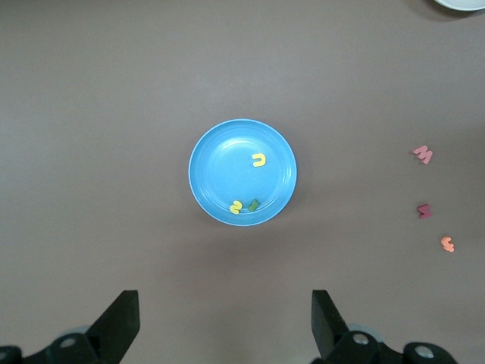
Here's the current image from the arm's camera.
(1) distance left right from fingers to the blue plate at column 224, row 177? Report lengths in centimeters.
Solution: 2.9 cm left
(2) What up/down adjustment of the end effector, in its own frame, centers it on the blue plate at column 224, row 177? Report lengths in centimeters.
Solution: 4.2 cm up
(3) how far do I still have to push forward to be even with the blue plate at column 224, row 177
Report lengths in centimeters.
Solution: Approx. 39.9 cm
